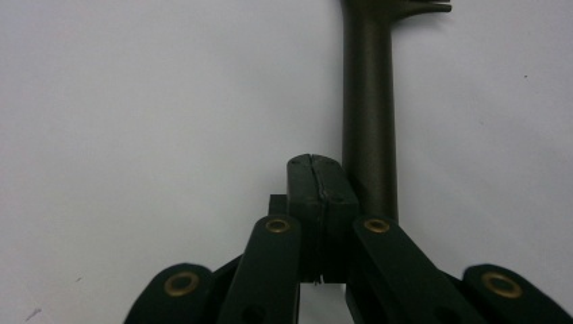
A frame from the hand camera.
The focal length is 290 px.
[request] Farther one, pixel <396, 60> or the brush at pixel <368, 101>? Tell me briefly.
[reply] It's pixel <396, 60>.
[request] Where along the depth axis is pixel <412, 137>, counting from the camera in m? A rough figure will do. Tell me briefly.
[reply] Estimated at 0.12 m.
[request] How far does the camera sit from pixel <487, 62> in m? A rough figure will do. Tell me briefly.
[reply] About 0.12 m from the camera.
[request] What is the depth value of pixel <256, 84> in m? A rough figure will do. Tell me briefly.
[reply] Approximately 0.13 m.
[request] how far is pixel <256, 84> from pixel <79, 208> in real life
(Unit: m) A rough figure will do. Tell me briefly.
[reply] Straight line: 0.09 m.
